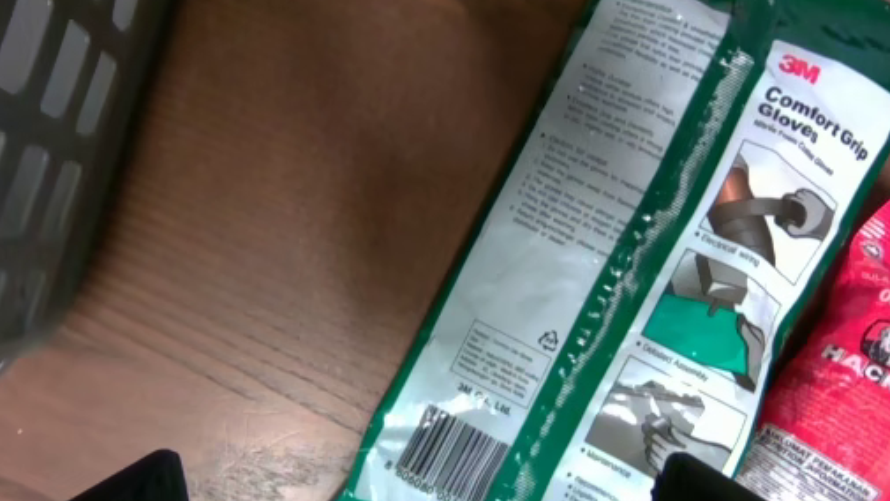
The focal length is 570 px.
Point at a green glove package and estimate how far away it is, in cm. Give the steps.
Location: (719, 122)
Edge pixels: (488, 204), (775, 351)
Size in the image = √((775 - 488)² + (351 - 204)²) = 322 px
Physical size ≈ 12.6 cm
Distance = focal length · physical size / size in the image = 570 · 12.6 / 322 = 22.3 cm
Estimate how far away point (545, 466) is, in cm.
22.1
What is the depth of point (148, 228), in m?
0.230
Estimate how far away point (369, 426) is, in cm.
22.7
